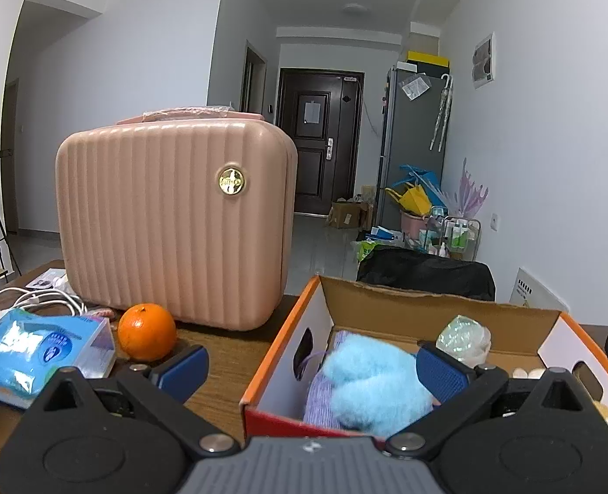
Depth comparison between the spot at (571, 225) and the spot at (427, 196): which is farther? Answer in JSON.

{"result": "spot at (427, 196)"}

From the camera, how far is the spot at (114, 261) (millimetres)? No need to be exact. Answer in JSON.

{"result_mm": 340}

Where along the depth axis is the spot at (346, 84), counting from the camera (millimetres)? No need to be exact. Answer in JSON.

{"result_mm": 4138}

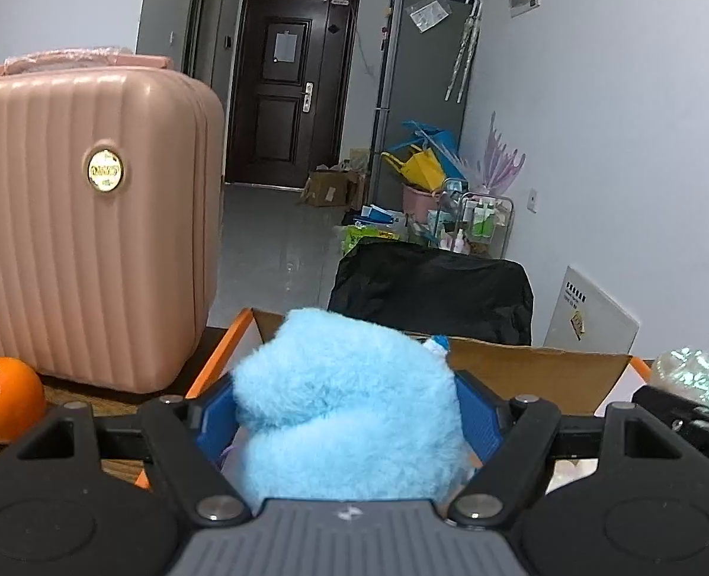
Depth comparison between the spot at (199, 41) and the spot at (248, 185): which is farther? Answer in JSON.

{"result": "spot at (248, 185)"}

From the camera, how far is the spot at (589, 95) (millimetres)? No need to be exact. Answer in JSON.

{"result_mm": 1220}

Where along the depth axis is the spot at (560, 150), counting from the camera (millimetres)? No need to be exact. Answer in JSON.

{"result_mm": 1429}

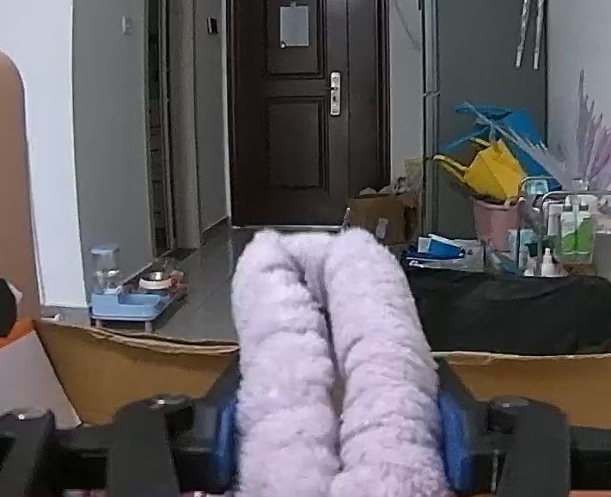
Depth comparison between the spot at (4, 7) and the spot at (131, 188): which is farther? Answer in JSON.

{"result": "spot at (131, 188)"}

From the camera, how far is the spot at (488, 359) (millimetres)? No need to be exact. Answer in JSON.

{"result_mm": 280}

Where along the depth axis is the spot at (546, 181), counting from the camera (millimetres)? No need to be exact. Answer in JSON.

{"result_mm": 2031}

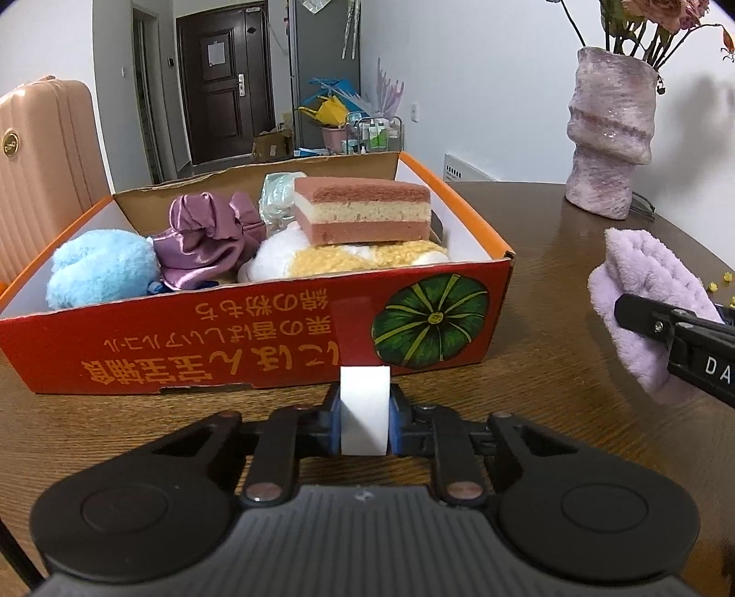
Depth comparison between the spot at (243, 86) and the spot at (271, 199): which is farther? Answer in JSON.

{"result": "spot at (243, 86)"}

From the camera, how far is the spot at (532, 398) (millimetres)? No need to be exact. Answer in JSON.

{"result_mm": 169}

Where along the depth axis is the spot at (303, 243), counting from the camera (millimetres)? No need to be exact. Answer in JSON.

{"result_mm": 198}

